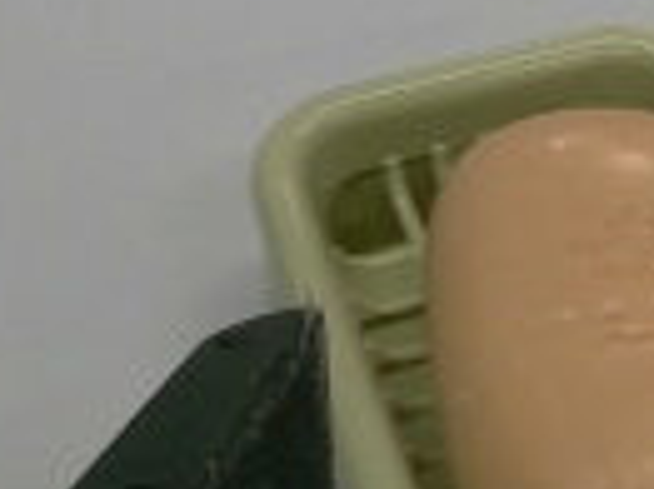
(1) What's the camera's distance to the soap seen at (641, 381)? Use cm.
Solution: 13.7 centimetres
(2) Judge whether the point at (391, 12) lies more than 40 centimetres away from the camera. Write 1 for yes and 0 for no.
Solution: 0
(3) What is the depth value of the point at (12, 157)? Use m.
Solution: 0.237 metres
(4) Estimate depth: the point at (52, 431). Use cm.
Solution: 19.4 centimetres
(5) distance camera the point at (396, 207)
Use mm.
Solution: 196 millimetres
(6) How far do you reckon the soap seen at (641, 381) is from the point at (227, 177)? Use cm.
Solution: 11.2 centimetres
